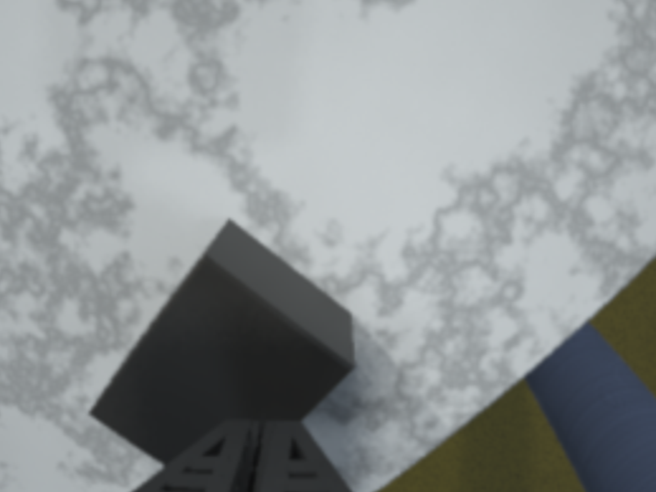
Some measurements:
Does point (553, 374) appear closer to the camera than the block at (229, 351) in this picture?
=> Nope.
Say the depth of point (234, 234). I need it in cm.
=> 10.5 cm.
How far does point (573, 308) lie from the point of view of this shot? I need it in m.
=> 0.117 m.
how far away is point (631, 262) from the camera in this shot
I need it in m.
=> 0.113 m.
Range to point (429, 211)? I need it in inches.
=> 4.4 in.
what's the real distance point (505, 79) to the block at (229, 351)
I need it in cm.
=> 7.3 cm.
